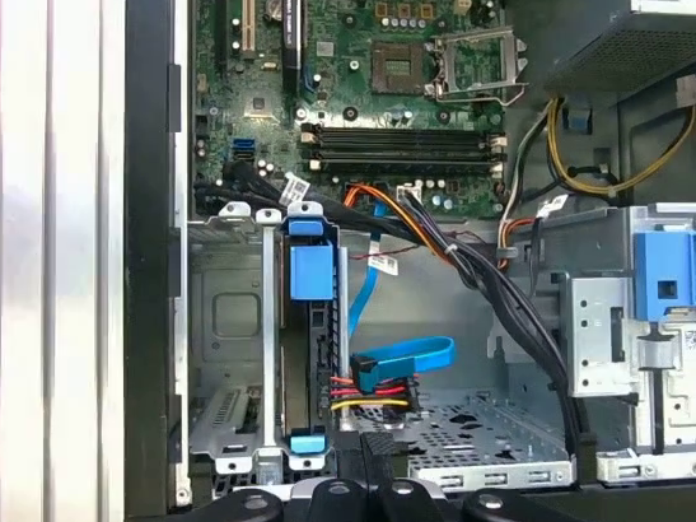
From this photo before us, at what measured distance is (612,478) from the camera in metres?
0.254

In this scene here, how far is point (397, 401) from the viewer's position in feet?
0.845

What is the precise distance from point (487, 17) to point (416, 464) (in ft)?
1.149

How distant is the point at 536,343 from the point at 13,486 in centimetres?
39.1

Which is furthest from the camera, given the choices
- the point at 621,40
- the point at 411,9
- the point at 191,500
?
the point at 411,9

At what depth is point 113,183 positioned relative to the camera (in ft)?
1.271

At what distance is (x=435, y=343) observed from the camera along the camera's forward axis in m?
0.269

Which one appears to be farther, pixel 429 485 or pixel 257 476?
pixel 257 476

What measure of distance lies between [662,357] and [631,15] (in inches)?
7.26

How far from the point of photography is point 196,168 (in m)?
0.377

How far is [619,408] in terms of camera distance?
27.7cm

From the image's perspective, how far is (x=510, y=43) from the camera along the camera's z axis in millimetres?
391

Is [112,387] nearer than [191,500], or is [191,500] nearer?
[191,500]

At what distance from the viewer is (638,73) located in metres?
0.359

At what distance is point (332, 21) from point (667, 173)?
277mm

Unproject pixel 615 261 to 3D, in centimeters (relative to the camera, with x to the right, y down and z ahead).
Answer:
(14.6, 0.0, 27.9)

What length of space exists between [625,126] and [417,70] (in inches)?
7.21

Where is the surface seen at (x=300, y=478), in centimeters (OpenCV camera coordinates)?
(-2.3, 10.5, 24.2)

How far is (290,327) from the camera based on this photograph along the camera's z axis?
0.822ft

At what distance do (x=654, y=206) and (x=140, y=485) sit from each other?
0.283m

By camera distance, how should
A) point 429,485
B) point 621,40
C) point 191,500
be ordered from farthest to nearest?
point 621,40 > point 191,500 > point 429,485

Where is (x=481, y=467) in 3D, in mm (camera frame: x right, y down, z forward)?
(64, 100, 244)

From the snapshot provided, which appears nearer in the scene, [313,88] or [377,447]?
[377,447]
